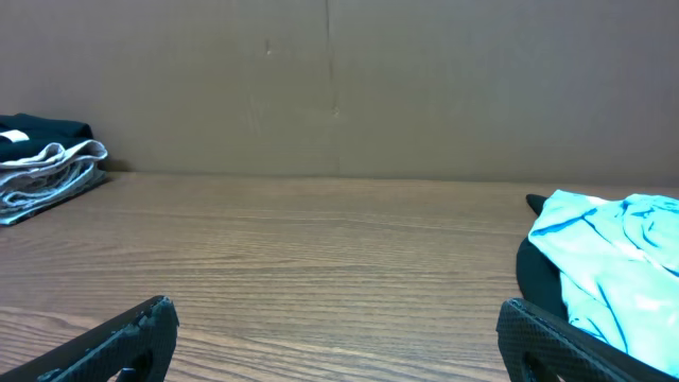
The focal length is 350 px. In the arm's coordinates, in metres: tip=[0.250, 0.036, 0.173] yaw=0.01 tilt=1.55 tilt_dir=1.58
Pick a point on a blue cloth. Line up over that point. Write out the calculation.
Blue cloth: pixel (609, 240)
Where the gripper would land: below the image
Offset right in the image ≈ 0.311 m
Offset up in the image ≈ 0.265 m
Image right, in the arm's axes = (cos(yaw), sin(yaw)) = (cos(0.01), sin(0.01)) = (1.000, 0.010)
Image up, in the arm's axes = (-sin(yaw), cos(yaw)) = (-0.010, 1.000)
Move = offset right · image right + offset up · image up = 0.311 · (1.000, 0.010) + 0.265 · (-0.010, 1.000) = (0.308, 0.268) m
New position = tip + move = (0.250, 0.036) + (0.308, 0.268) = (0.558, 0.304) m
Length of the move = √(0.308² + 0.268²) = 0.408 m
Lined up to begin with (within 0.02 m)? 0.408 ≥ 0.02, so no
